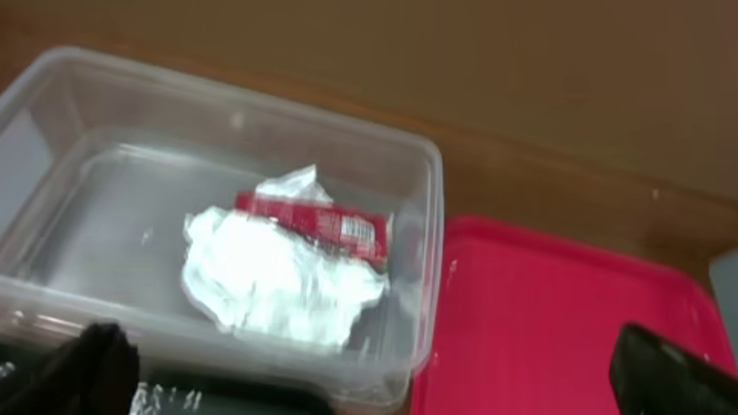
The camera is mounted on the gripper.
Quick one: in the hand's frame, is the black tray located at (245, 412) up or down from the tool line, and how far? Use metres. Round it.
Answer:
0.23 down
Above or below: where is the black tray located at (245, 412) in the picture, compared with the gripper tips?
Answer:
below
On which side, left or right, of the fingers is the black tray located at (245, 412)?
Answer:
left
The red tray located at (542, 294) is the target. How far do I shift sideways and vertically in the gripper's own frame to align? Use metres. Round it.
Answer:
0.16 right, 0.23 down
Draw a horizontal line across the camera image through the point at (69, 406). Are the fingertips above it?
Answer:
yes
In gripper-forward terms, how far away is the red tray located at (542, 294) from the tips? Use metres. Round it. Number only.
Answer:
0.29
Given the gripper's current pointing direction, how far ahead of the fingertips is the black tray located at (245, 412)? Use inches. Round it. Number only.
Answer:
7
